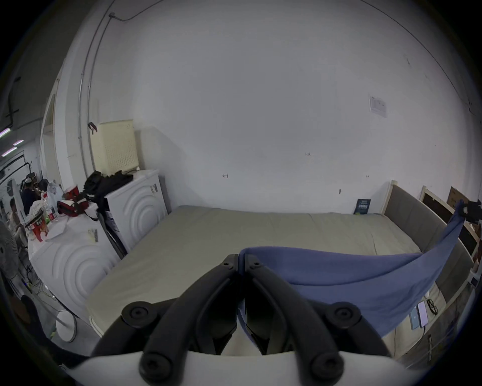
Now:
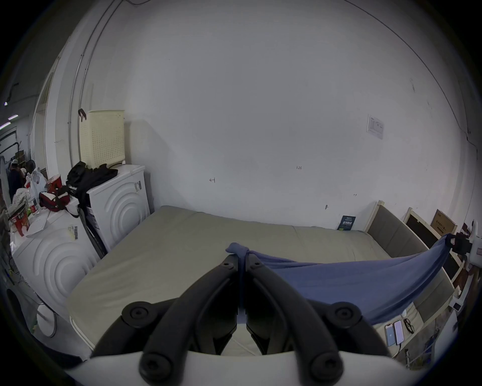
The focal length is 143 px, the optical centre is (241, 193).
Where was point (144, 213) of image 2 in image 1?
[162, 214]
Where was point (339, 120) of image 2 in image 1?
[340, 104]
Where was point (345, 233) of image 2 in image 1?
[362, 217]
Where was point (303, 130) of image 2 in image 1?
[306, 117]
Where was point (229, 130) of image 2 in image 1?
[236, 126]
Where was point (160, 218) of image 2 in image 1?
[177, 217]
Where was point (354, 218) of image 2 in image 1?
[369, 200]
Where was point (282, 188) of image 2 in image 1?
[293, 176]
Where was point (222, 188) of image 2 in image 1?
[235, 183]
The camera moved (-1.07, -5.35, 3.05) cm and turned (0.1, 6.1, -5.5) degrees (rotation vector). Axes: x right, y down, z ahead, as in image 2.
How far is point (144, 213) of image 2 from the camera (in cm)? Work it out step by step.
Match in image 1: (162, 214)
Lens distortion: too large to triangulate
Estimated depth ≈ 107.0 cm
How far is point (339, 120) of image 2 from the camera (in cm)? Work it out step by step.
Match in image 1: (340, 104)
Lens distortion: too large to triangulate
Estimated depth ≈ 80.8 cm
